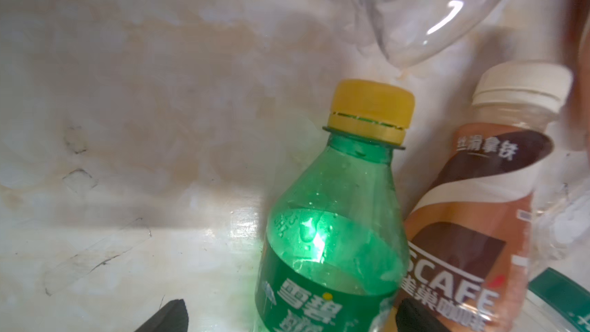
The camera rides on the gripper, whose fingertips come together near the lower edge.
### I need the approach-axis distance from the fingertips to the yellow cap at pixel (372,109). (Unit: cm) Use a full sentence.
Along where the gripper points, the separation between its tips and the yellow cap at pixel (372,109) is 2.3 cm.

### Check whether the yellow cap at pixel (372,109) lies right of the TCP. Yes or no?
yes

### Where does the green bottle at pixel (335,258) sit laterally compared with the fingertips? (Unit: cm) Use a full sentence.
The lateral move that lines the hand up with the green bottle at pixel (335,258) is 1.7 cm to the right.

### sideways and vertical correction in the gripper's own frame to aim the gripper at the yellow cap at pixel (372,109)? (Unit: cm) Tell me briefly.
Shift 3.0 cm to the right and 7.3 cm up.

